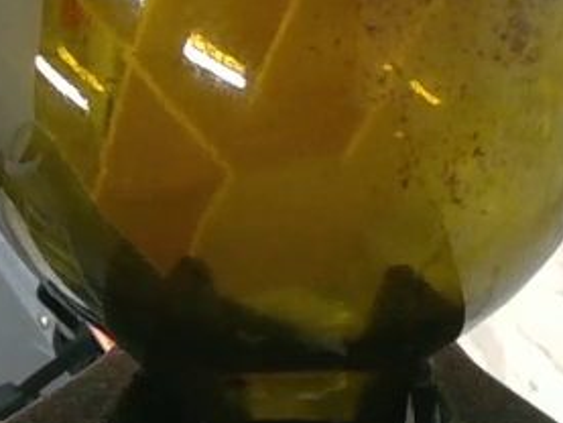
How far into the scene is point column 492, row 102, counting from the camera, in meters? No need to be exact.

Approx. 0.09 m.

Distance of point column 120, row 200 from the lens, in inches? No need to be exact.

Approx. 3 in.

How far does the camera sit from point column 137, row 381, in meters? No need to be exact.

Approx. 0.11 m.

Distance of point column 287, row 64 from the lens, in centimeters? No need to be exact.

Approx. 8 cm.

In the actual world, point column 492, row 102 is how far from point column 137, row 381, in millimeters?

Approx. 52 mm.

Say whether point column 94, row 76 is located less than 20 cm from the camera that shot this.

Yes.

